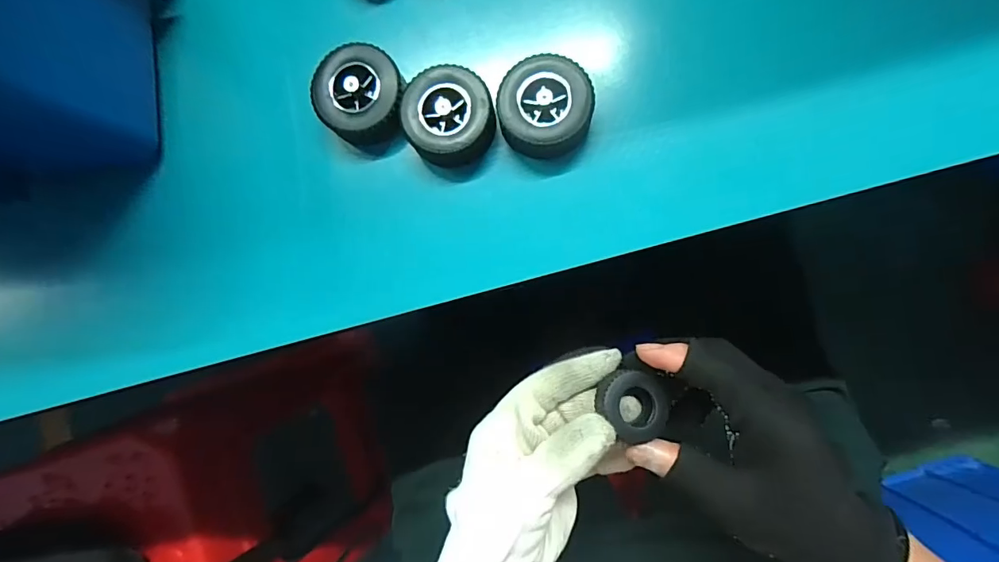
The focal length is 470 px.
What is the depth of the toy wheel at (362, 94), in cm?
19.9
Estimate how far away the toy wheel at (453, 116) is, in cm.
19.5
